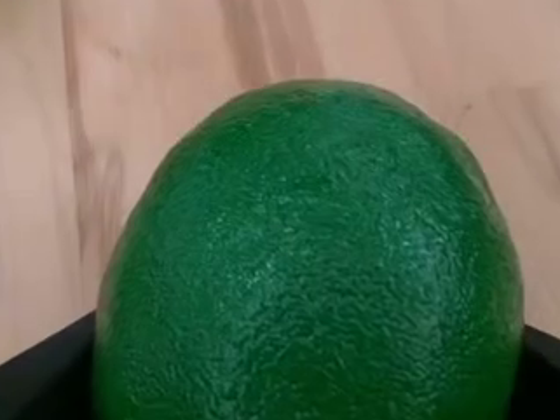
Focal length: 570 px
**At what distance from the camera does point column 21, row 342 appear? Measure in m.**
0.125 m.

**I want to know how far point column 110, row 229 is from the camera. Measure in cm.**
13.8 cm.

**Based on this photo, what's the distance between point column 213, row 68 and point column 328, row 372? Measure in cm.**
11.1 cm.

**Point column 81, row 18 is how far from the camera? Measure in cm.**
16.8 cm.

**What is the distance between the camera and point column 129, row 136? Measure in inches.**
5.9 in.

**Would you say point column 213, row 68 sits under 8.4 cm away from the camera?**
No.

